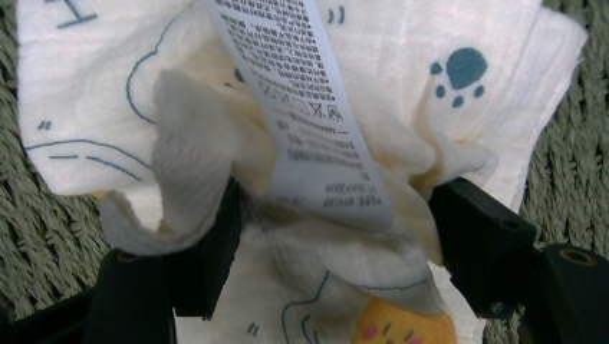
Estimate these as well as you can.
**Can you tell how much farther the camera is from the point at (82, 281) than from the point at (576, 260)?**
The point at (82, 281) is 5.7 cm farther back.

**Give me the depth of the cloth near (92, 92).**
The cloth near (92, 92) sits about 8.2 cm away.

**Please compare the point at (583, 102) and the point at (115, 26) and say which is nearer to the camera.**
Should be the point at (115, 26).

**If I'm looking through this camera, how far away is the point at (105, 119)?**
Its depth is about 8.3 cm.

**Please verify whether the lens is less than 2.6 cm from the point at (583, 264).**
Nope

**Estimate how far from the lens the point at (9, 98) is.**
10.1 cm or so.

